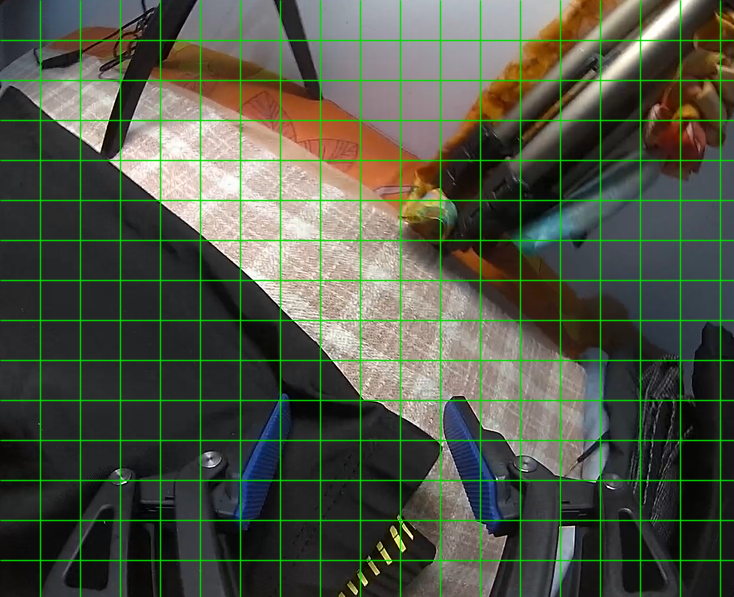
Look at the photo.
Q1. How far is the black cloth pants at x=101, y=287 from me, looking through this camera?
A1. Approx. 99 mm.

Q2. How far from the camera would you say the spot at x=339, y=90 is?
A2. Approx. 218 mm.

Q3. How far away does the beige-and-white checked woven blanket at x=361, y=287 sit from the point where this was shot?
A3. Approx. 157 mm.

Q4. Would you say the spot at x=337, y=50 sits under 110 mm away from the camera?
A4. No.

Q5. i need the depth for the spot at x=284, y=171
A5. Approx. 170 mm.

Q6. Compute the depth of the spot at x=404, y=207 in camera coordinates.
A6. Approx. 192 mm.

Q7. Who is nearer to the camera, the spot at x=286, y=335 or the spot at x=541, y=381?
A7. The spot at x=286, y=335.

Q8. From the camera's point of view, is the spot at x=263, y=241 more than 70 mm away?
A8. Yes.

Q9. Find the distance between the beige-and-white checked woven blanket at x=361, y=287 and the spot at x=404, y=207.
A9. Approx. 67 mm.

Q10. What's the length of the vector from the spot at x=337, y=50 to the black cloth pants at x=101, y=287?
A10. Approx. 222 mm.

